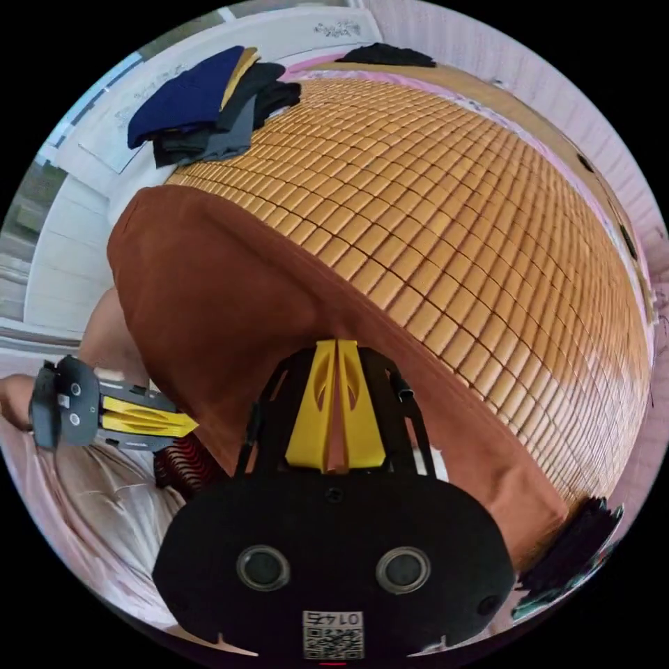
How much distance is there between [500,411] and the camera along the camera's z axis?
0.169 m

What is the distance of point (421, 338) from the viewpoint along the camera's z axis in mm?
188
